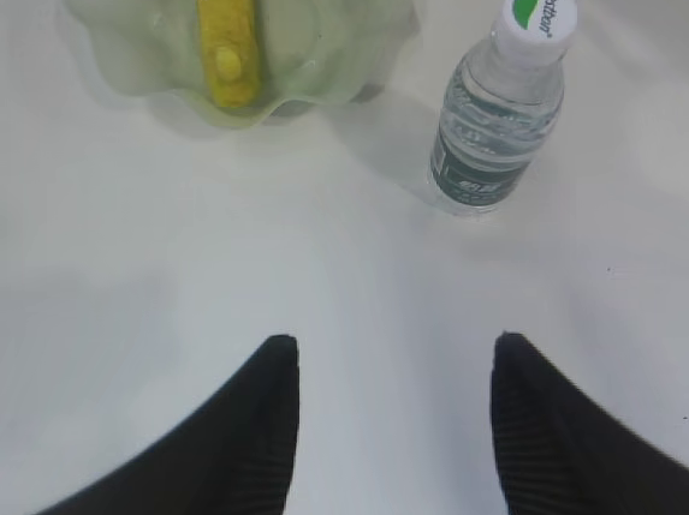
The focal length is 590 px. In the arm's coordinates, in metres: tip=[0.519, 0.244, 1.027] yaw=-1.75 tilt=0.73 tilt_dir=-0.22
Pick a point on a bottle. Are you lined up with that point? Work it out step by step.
Bottle: pixel (503, 97)
Where the gripper would land if lowered straight down: (372, 421)
Offset right in the picture ≈ 0.054 m
Offset up in the picture ≈ 0.137 m
Picture right, in the arm's axes = (cos(yaw), sin(yaw)) = (cos(-1.75), sin(-1.75)) = (-0.178, -0.984)
Picture up, in the arm's axes = (-sin(yaw), cos(yaw)) = (0.984, -0.178)
Move = offset right · picture right + offset up · picture up = 0.054 · (-0.178, -0.984) + 0.137 · (0.984, -0.178) = (0.125, -0.078) m
Goal = tip + move = (0.519, 0.244) + (0.125, -0.078) = (0.644, 0.166) m
Distance to move = √(0.125² + (-0.078)²) = 0.147 m
Lined up (within 0.02 m)? 0.147 ≥ 0.02, so no
